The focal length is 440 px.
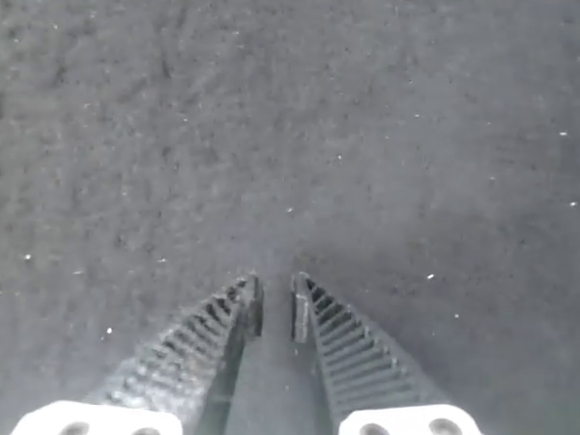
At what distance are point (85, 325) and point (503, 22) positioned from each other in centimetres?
16.3

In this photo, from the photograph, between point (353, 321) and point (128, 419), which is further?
point (353, 321)

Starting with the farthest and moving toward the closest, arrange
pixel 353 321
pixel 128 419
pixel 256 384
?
pixel 256 384 > pixel 353 321 > pixel 128 419

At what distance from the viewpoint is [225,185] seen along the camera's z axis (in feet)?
0.45

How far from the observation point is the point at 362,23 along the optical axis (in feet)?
0.47

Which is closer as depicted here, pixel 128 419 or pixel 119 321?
pixel 128 419

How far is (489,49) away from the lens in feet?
0.47

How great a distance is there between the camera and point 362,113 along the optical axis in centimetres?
13.7

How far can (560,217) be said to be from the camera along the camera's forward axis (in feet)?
0.45

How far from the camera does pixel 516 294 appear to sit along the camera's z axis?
5.04 inches

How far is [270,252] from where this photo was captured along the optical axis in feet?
0.44

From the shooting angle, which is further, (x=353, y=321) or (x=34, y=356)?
(x=34, y=356)

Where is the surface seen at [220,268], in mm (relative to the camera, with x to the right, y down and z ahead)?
(-21, 16, 135)

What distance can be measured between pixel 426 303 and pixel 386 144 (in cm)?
4.9

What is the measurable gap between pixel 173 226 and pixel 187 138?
0.03 m

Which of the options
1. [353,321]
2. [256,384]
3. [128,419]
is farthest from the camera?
[256,384]

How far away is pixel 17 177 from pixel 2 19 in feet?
0.18

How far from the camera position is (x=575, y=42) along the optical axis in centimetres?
13.9

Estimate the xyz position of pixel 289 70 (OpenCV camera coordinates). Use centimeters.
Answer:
(0.0, -4.7, 14.0)

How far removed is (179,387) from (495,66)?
0.432 ft

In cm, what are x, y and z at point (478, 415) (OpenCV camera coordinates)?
(5.3, 5.6, 12.5)

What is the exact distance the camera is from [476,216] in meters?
0.13
